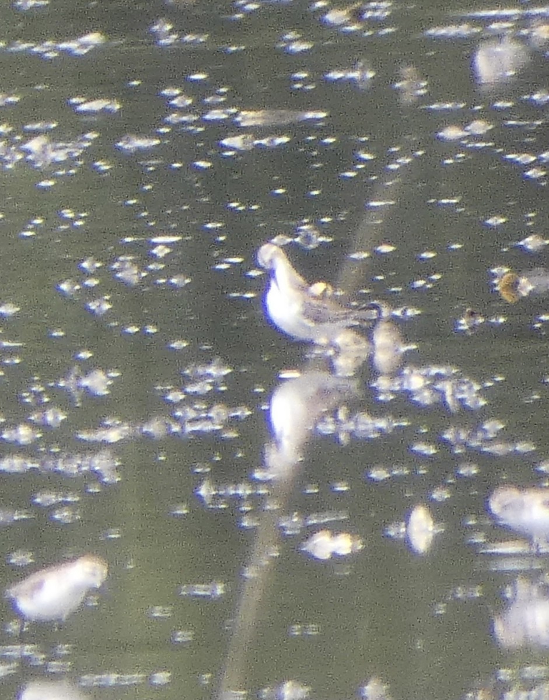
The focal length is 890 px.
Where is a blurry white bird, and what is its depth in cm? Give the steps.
Location: (304, 303)
Edges: (257, 258), (341, 331)
Size in pixels = sqrt((341 - 257)**2 + (331 - 258)**2) = 111 px
True size ~ 13.0 cm
Distance = focal length * true size / size in pixels = 890 * 13.0 / 111 = 104.2 cm
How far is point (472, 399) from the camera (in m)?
1.037
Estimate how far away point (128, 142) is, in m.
1.040
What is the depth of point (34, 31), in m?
1.034
